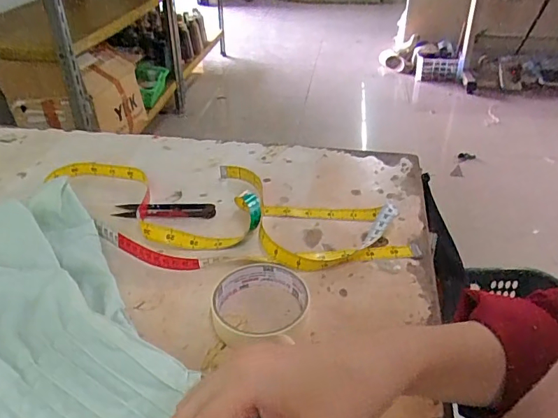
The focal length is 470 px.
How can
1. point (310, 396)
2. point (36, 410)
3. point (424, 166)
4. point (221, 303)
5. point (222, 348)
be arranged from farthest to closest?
1. point (424, 166)
2. point (221, 303)
3. point (222, 348)
4. point (36, 410)
5. point (310, 396)

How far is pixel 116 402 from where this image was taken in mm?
324

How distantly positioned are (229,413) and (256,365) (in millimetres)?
24

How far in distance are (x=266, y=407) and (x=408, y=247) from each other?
12.23 inches

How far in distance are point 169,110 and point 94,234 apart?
2091 millimetres

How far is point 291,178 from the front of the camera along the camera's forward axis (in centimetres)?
60.4

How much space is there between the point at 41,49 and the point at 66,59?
0.075 m

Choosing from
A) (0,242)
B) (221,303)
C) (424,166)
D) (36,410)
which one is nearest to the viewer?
(36,410)

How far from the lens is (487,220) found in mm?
2130

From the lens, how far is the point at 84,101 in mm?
1634

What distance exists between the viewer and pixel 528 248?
7.108 ft

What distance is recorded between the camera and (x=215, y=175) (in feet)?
1.986

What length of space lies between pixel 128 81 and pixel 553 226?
1.960 m

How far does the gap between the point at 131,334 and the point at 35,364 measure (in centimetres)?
7.1

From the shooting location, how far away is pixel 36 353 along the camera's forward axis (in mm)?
359

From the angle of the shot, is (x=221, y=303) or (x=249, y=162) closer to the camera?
(x=221, y=303)

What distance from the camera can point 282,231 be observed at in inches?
20.26

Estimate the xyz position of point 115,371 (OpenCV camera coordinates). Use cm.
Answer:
(-11.7, 11.6, 33.8)

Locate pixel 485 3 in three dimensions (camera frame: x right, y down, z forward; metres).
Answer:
(1.104, -1.100, 2.522)

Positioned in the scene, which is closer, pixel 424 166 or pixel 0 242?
pixel 0 242

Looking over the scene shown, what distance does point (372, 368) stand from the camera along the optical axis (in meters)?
0.242

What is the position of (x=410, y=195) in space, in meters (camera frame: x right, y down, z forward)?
(0.158, -0.016, 0.570)

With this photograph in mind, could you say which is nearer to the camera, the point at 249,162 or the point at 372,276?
the point at 372,276
